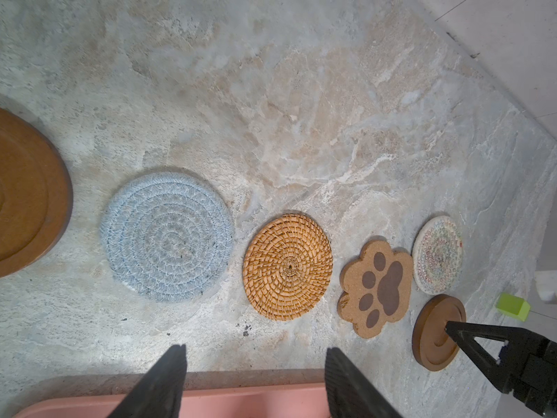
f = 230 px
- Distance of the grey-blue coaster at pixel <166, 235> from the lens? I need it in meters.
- About 0.188 m.
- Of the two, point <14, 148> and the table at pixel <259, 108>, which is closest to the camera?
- Point <14, 148>.
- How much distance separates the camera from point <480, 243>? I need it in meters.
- About 0.403 m.
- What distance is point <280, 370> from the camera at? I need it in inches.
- About 9.9 in.
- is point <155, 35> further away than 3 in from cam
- Yes.
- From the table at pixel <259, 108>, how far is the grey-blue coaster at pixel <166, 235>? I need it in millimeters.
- About 136 mm.
